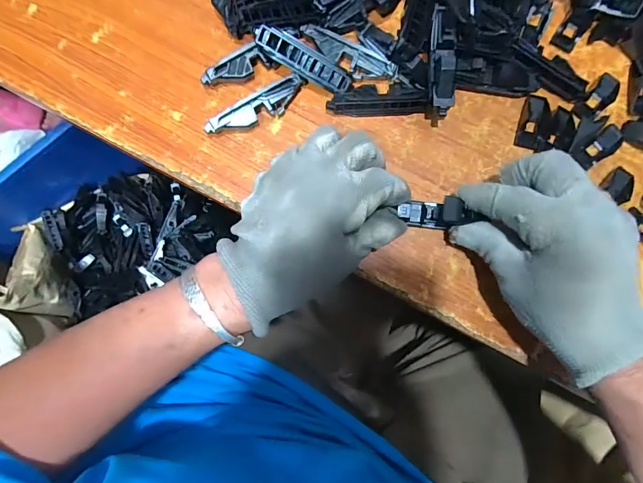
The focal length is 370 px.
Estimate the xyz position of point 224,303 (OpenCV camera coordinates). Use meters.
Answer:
(-0.060, 0.039, 0.230)

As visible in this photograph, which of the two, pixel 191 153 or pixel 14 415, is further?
pixel 191 153

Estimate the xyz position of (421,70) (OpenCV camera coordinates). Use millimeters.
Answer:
(78, -133, 288)

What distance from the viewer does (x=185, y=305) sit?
9.12 inches

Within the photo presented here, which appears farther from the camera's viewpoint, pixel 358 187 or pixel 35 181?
pixel 35 181

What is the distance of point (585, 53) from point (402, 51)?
0.157m

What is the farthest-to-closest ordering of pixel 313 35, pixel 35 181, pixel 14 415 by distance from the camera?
pixel 35 181
pixel 313 35
pixel 14 415

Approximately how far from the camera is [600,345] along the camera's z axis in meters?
0.202

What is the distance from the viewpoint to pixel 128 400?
9.14 inches

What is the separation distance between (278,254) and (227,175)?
98mm

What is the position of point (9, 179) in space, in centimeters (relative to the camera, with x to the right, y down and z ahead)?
(-49.7, -9.8, 59.4)

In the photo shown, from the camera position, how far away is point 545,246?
8.28 inches

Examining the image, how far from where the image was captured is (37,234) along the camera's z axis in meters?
0.685

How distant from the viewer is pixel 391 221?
10.45 inches

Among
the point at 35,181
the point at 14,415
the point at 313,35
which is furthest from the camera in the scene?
the point at 35,181

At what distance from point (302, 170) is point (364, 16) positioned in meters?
0.143

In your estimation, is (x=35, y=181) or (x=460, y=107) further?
(x=35, y=181)

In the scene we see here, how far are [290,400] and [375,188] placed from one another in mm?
222

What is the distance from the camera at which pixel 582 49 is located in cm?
29.9

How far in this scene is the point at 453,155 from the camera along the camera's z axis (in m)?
0.293

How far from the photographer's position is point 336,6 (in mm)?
280

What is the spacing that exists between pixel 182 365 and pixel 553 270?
0.750 feet

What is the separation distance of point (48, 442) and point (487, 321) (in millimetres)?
295
